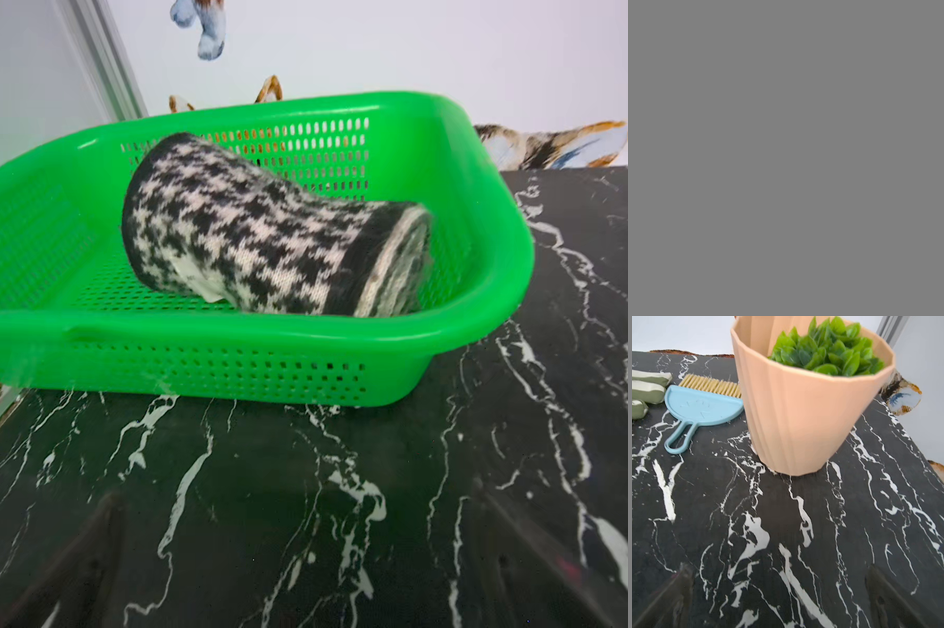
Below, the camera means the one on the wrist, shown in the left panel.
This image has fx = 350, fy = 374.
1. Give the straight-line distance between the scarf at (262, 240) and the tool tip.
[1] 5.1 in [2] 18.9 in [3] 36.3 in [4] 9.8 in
1
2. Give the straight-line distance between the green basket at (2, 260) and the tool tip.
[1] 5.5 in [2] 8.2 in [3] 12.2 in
3
